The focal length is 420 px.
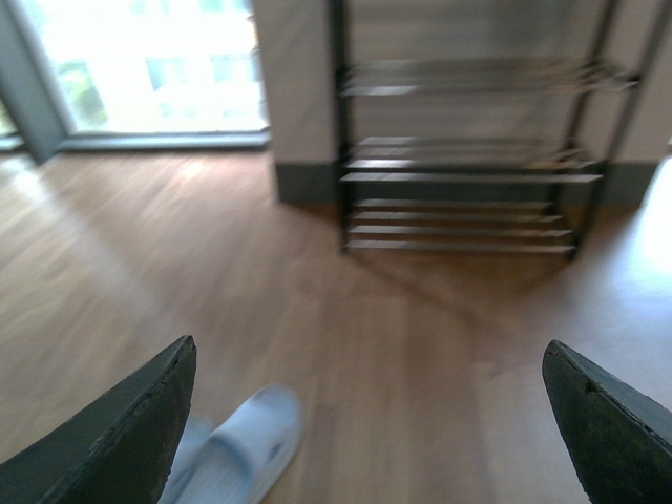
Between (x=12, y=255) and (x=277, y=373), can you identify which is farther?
(x=12, y=255)

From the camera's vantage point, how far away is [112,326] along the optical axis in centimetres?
79.1

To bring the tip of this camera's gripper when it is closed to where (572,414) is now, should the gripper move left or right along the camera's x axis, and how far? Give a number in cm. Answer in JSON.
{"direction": "right", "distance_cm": 4.2}

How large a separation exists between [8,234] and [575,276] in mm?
1351

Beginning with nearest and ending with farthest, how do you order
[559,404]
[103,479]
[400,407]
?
1. [103,479]
2. [559,404]
3. [400,407]

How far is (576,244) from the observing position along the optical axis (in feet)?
2.915

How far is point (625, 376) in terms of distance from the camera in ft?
2.099

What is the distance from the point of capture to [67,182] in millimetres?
1312

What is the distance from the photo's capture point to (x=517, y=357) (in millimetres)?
681

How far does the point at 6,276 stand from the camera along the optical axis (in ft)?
3.067

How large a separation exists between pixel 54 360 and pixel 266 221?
1.748ft

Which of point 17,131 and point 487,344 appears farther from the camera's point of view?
point 17,131

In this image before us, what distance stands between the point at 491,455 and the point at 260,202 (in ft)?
2.713

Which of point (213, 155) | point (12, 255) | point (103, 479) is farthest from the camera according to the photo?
point (213, 155)

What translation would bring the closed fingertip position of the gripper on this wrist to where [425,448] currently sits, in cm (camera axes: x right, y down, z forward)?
(11.5, 24.2, 47.3)

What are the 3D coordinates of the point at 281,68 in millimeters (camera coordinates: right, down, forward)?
(-118, -407, 899)

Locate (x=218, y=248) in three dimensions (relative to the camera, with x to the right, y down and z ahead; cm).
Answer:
(-27.2, -2.0, 97.1)

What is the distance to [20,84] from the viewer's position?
1.439 meters

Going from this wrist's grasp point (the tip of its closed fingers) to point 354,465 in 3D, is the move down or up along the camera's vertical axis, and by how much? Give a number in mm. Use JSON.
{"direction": "down", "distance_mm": 259}

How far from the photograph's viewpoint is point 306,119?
0.965 m

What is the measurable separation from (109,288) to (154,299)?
0.407 ft

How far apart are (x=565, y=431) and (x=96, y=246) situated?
1121 mm

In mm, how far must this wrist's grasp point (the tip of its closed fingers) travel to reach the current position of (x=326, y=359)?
615

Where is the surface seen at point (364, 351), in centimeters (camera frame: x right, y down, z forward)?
(4.8, 15.9, 70.6)

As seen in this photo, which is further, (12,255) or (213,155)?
(213,155)

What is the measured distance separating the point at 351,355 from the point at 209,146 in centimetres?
106.6

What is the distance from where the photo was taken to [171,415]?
85mm
